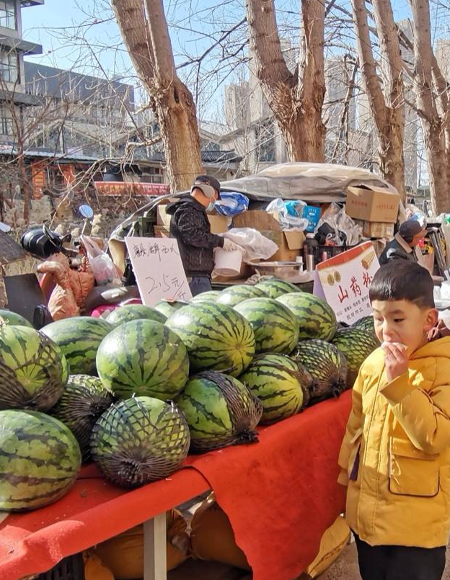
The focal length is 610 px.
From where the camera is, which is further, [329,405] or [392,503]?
[329,405]

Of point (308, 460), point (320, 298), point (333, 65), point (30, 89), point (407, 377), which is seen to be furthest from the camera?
point (30, 89)

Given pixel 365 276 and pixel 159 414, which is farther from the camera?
pixel 365 276

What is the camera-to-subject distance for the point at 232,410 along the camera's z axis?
94.3 inches

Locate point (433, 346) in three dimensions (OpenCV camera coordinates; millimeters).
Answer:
(745, 203, 2218)

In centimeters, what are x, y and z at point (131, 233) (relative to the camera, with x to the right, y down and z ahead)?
(-102, -61, 671)

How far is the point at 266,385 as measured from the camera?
2.69m

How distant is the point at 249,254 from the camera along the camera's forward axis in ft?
21.9

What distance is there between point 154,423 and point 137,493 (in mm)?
237

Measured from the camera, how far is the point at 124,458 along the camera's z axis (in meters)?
2.01

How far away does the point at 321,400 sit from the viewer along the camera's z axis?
3.03 meters

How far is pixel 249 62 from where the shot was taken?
9776 mm

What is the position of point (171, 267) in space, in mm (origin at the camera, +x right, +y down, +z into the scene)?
(-386, -161, 4467)

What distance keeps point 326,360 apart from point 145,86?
208 inches

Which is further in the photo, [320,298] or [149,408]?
[320,298]

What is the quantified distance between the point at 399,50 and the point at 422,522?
489 inches

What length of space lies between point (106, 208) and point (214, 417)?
71.9 feet

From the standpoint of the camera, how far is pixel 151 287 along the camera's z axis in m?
4.27

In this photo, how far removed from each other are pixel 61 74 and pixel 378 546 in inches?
498

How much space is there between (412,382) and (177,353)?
89 cm

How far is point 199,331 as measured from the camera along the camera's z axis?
261cm

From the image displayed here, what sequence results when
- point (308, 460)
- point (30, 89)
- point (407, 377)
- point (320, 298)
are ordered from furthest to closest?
point (30, 89) → point (320, 298) → point (308, 460) → point (407, 377)

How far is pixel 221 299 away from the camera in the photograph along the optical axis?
11.0 ft
